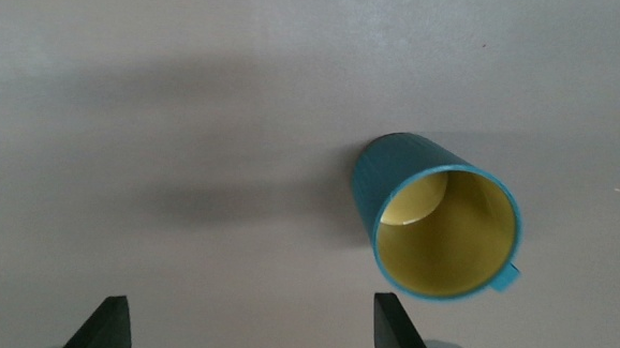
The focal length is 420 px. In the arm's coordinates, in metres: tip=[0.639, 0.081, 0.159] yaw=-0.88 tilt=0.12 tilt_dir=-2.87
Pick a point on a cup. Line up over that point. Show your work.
Cup: pixel (438, 213)
Going straight down, the gripper lands at: (273, 182)
Offset right in the picture ≈ 0.124 m
Offset up in the picture ≈ -0.022 m
Picture right, in the arm's axes = (cos(yaw), sin(yaw)) = (cos(-0.88), sin(-0.88)) = (0.637, -0.771)
Picture up, in the arm's axes = (-sin(yaw), cos(yaw)) = (0.771, 0.637)
Move = offset right × picture right + offset up × picture up = 0.124 × (0.637, -0.771) + (-0.022) × (0.771, 0.637) = (0.062, -0.110) m
Target = tip + move = (0.639, 0.081) + (0.062, -0.110) = (0.701, -0.029) m
Length of the move = √(0.062² + (-0.110)²) = 0.126 m
Lined up to begin with (within 0.02 m)? 0.126 ≥ 0.02, so no
